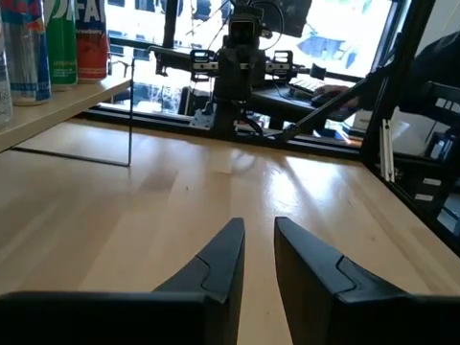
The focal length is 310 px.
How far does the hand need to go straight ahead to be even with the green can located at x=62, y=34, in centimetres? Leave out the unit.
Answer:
24.4
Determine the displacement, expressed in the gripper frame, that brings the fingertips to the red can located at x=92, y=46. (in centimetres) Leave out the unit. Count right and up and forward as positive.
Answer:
-17.4, 7.5, 30.4
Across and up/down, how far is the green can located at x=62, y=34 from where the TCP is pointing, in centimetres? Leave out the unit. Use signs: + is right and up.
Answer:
-17.8, 8.3
